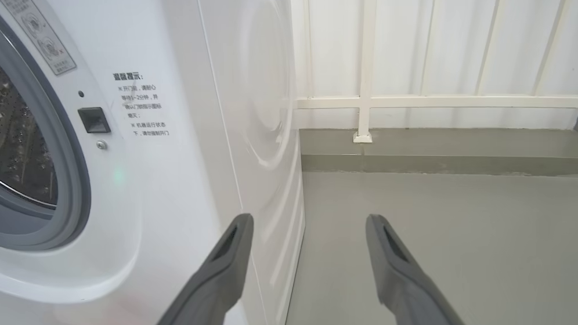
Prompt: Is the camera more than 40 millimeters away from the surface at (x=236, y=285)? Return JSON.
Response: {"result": true}

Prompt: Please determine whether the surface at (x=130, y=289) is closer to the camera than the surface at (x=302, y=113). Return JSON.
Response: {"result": true}

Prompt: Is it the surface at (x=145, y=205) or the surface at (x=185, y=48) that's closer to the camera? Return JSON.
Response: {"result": "surface at (x=185, y=48)"}

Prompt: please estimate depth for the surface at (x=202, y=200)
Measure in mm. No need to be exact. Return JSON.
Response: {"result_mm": 248}

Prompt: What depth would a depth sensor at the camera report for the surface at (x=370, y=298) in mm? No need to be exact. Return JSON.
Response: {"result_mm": 593}

